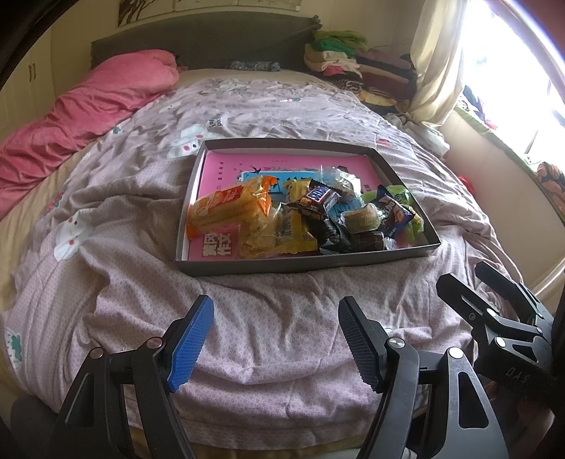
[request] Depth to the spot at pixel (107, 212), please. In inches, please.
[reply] 8.7 inches
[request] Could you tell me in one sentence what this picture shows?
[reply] A shallow tray filled with colourful packets sits on a rumpled bed in a bright room, with black-and-blue gripper fingers reaching in from the bottom and another black gripper at the right.
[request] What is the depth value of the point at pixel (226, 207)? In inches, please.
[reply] 7.8 inches
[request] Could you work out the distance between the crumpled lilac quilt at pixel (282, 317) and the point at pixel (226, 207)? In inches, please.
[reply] 4.5 inches
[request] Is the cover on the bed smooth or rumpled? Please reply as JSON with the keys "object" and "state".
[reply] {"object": "bed cover", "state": "rumpled"}
